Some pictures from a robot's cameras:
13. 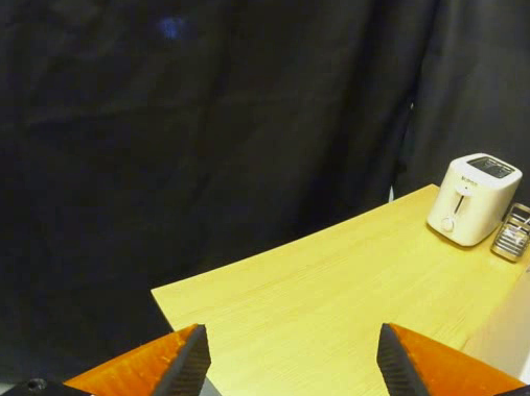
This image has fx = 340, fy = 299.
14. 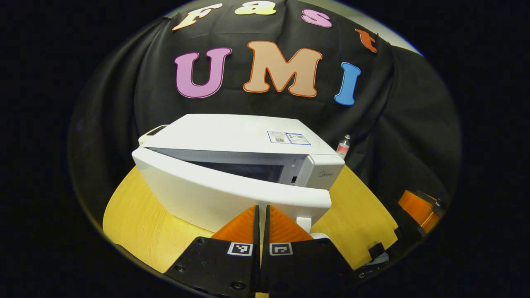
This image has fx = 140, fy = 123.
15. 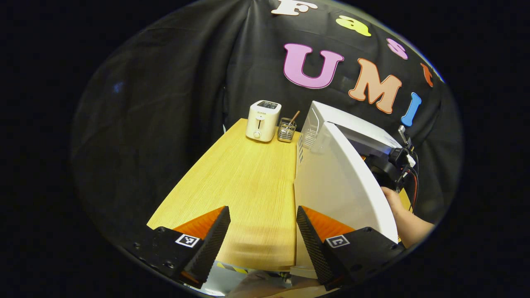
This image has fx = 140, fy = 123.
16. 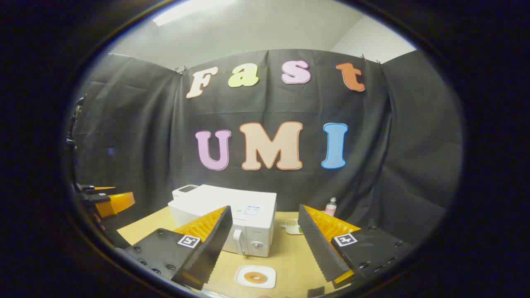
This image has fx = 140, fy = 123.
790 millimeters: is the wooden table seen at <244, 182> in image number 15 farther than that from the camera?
No
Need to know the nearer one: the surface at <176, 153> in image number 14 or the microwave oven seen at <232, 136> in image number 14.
the surface at <176, 153> in image number 14
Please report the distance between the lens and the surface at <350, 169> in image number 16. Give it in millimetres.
About 732 millimeters from the camera.
